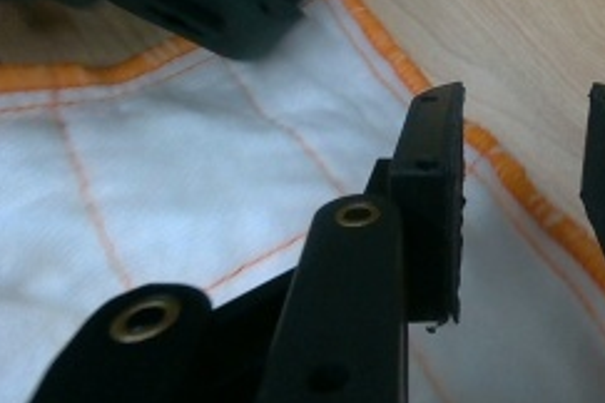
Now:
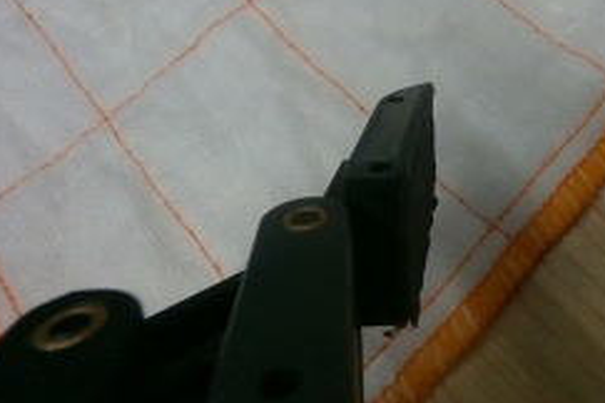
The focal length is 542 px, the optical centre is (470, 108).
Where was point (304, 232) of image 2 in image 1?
on the gripper
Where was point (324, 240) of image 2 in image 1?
on the gripper
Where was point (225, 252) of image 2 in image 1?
out of view
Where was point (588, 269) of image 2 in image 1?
out of view
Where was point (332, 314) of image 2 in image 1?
on the gripper
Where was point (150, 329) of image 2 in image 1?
on the gripper
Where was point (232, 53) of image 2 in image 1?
hidden
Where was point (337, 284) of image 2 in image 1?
on the gripper
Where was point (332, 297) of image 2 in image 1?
on the gripper
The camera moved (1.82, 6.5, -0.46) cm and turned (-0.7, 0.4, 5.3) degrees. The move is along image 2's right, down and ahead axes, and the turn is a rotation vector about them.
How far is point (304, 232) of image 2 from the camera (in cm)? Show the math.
In image 1: it moves with the camera, so can't triangulate
Depth ~ 6.6 cm
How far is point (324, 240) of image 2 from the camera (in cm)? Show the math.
In image 1: it moves with the camera, so can't triangulate
Depth ~ 6.5 cm
